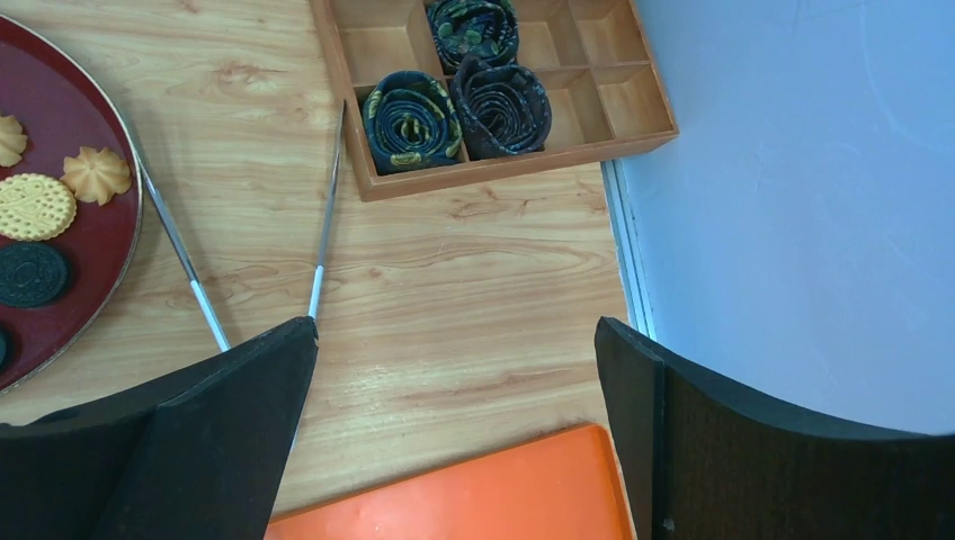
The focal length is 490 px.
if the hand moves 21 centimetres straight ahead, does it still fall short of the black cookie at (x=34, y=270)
No.
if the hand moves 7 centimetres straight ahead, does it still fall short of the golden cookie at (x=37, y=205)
Yes.
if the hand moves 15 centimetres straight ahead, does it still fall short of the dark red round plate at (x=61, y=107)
Yes.
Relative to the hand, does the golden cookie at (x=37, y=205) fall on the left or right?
Left.
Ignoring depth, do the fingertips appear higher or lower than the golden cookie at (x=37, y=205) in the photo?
Lower.
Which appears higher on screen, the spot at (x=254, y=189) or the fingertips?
The spot at (x=254, y=189).
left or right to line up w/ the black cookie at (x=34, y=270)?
Left.
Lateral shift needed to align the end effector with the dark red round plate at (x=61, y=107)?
30 centimetres to the left.
